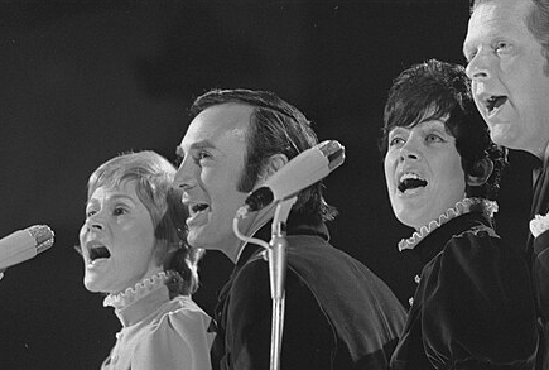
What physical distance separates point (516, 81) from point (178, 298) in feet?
4.09

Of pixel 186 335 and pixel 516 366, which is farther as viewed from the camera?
pixel 186 335

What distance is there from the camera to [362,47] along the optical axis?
22.8 feet

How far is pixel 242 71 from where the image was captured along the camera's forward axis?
717 cm

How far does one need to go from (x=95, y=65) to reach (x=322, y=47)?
72cm

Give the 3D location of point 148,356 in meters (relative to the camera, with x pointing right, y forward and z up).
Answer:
(-0.31, 6.62, -0.43)

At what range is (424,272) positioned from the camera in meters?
6.06

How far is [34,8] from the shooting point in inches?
297

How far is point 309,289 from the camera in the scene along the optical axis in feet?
20.8

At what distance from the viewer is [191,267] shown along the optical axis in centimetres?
690

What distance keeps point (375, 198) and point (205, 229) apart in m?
0.47

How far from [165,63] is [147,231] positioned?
0.58 meters

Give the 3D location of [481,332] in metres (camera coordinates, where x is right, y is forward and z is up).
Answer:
(0.44, 5.63, -0.31)

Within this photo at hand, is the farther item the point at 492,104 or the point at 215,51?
the point at 215,51

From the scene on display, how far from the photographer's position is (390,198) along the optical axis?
647cm

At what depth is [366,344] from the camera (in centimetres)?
618

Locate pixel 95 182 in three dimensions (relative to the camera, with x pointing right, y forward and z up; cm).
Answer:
(-48, 722, 1)

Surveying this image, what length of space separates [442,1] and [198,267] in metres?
0.93

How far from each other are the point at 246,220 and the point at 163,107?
2.94 ft

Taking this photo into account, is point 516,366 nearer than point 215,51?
Yes

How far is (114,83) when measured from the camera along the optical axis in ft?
24.2
